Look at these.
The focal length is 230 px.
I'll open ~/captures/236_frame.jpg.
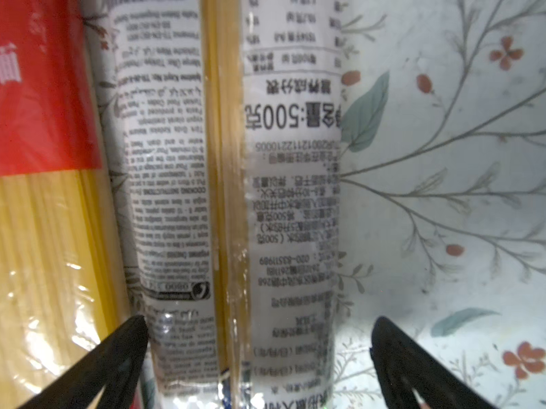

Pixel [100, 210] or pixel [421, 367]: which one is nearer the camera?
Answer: pixel [421, 367]
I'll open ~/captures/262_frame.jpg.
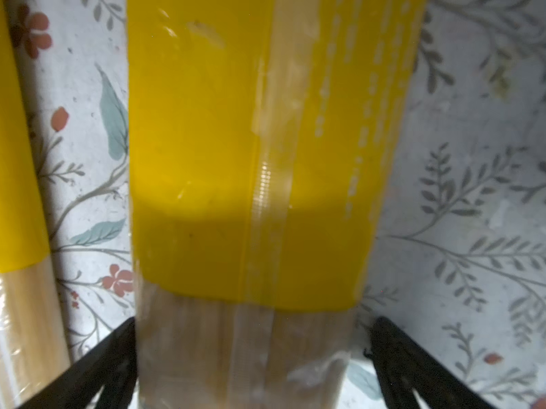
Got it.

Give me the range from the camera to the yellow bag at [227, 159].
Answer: 5.9 cm
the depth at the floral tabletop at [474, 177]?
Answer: 8.3 cm
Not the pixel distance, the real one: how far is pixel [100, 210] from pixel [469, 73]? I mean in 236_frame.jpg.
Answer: 16.5 cm
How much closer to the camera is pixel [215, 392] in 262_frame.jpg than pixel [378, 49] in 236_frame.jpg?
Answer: 2.5 cm
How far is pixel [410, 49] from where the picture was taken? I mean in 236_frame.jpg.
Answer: 9.8 cm
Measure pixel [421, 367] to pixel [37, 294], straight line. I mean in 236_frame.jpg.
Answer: 13.8 cm
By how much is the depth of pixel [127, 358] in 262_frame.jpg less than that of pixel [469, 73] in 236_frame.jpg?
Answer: 2.0 cm
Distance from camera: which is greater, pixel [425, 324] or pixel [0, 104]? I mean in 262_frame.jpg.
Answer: pixel [425, 324]
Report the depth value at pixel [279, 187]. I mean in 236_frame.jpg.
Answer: 8.2 cm
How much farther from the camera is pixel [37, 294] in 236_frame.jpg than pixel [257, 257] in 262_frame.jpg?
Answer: 2.3 cm
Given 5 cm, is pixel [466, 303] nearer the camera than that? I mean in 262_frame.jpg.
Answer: nope
